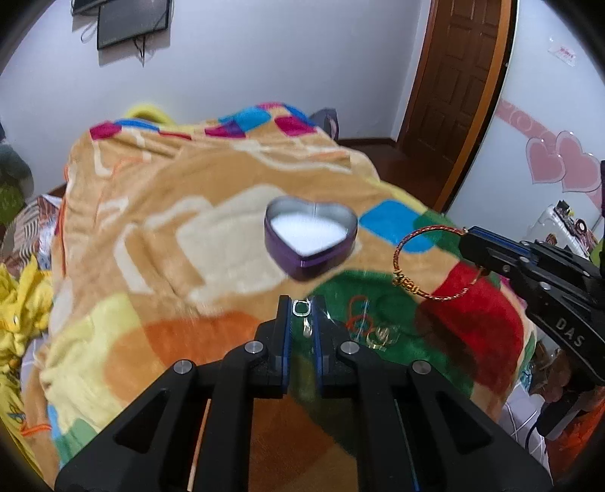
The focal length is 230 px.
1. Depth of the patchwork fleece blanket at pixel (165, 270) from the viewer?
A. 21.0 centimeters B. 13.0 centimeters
A. 21.0 centimeters
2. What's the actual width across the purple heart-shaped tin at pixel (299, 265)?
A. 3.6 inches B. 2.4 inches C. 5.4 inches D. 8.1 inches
A. 3.6 inches
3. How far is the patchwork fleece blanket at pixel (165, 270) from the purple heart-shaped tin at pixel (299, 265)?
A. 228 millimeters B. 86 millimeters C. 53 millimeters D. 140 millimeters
D. 140 millimeters
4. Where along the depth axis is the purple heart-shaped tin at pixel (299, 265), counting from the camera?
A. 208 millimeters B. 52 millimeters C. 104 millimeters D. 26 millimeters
A. 208 millimeters
